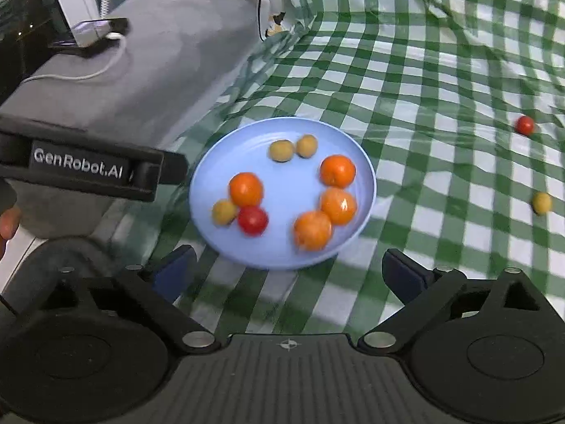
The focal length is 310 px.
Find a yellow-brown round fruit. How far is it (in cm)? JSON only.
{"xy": [282, 150], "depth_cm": 35.9}
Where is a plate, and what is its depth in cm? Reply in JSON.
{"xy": [293, 187], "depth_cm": 34.1}
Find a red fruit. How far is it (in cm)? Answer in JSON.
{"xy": [252, 218], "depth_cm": 29.7}
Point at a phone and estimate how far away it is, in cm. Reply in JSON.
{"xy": [87, 40], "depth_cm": 29.6}
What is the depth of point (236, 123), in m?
0.383
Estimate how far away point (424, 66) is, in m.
0.468
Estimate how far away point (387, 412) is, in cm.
3.7
